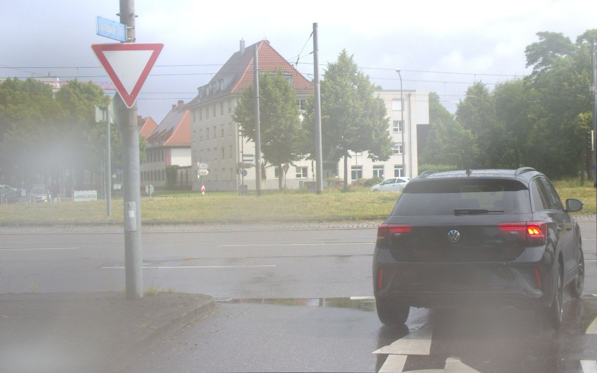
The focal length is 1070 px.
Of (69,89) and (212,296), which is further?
(212,296)

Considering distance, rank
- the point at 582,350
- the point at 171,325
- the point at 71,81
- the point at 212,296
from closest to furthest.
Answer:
the point at 582,350, the point at 171,325, the point at 71,81, the point at 212,296

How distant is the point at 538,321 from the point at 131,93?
5.29m

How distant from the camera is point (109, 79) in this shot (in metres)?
12.3

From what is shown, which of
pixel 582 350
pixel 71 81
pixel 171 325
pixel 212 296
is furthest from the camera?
pixel 212 296

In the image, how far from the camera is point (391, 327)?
985 cm

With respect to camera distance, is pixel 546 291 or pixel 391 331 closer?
pixel 546 291

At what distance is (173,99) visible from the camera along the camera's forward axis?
12.1 m

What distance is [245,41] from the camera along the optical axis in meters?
12.1

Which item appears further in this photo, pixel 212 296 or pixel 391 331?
pixel 212 296

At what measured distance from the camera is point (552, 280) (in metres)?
9.39

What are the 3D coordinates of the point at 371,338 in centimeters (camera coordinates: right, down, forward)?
(69, 142, 978)

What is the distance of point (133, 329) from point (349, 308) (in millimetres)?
2001

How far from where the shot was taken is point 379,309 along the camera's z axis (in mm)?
9822

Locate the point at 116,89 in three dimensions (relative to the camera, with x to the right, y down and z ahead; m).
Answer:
(-2.09, -1.07, 12.42)

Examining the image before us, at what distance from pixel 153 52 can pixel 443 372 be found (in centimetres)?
558

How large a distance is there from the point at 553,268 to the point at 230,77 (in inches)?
178

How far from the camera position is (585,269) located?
30.5 feet

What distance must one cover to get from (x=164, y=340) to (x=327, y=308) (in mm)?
1516

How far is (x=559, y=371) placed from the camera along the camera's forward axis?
9243 millimetres

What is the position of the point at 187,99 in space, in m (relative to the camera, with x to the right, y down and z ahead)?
(-1.24, -0.95, 12.11)

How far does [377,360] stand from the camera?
9.79m

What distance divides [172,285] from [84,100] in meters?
2.30
